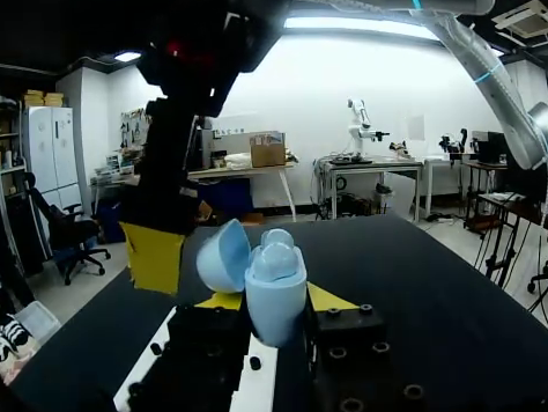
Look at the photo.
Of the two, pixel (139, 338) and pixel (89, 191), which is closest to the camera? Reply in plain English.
pixel (139, 338)
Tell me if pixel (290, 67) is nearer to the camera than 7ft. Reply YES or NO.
NO
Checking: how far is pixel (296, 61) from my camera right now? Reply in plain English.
9.0ft from the camera.
